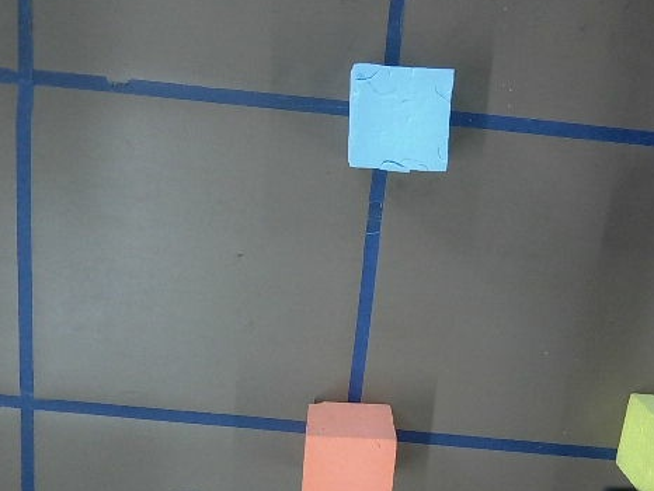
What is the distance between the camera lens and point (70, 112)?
0.45 metres

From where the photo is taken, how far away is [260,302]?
475 millimetres

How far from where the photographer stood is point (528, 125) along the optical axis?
1.464ft

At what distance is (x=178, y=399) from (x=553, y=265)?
29.3 cm

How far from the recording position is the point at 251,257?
18.46 inches

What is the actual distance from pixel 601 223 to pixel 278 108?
24.0cm

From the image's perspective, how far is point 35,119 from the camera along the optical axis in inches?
17.92

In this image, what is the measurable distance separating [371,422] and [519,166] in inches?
8.18

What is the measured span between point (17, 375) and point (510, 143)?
0.40 meters

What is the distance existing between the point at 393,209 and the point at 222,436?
216mm

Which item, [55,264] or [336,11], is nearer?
[336,11]

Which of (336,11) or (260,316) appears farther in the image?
(260,316)

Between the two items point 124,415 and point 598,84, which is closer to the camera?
point 598,84

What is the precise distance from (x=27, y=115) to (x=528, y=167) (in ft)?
1.13

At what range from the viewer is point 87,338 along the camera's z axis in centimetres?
48.4

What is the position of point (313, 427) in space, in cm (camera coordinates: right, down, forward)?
(-0.9, 12.5, 44.4)

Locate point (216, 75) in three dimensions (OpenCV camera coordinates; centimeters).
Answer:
(-7.4, -11.4, 44.6)

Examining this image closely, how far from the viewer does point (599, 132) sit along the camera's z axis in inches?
17.54

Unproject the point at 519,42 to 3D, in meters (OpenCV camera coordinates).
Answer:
(0.129, -0.135, 0.437)

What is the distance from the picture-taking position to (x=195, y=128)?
0.45 meters

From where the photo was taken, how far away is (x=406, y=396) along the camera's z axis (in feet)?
1.59
